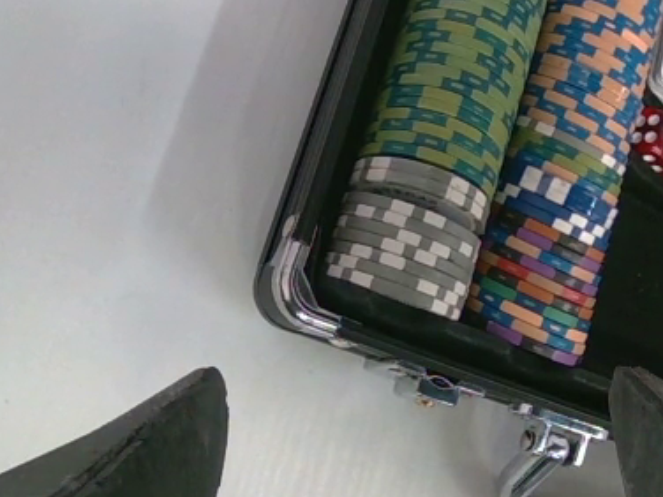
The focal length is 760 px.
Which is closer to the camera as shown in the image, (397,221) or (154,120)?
(397,221)

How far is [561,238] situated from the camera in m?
0.21

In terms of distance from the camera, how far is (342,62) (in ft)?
0.69

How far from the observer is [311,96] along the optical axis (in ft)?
0.77

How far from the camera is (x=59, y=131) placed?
0.682 feet

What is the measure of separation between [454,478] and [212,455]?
0.12 meters

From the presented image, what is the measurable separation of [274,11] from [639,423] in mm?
163

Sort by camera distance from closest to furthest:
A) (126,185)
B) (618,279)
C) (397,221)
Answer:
(397,221) < (126,185) < (618,279)

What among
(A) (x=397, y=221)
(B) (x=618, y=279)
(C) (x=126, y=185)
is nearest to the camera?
(A) (x=397, y=221)

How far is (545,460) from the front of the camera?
219 mm

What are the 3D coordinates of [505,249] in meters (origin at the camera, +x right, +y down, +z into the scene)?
(0.049, 0.000, 0.209)

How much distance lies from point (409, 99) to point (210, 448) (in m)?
0.11

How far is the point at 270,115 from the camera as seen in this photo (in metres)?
0.23

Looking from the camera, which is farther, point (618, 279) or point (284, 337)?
point (618, 279)

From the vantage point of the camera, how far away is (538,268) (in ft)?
0.68

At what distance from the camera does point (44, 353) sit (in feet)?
0.66

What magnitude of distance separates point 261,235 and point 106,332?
0.05 m

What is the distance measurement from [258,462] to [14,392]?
0.07 metres

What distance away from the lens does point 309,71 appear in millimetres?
235

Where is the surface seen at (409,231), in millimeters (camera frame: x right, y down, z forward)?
(20, -4, 189)

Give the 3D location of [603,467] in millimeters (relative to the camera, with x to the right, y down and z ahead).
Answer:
(97, 78, 257)

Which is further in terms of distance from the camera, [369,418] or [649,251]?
[649,251]

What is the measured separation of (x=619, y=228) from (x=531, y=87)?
0.07 m
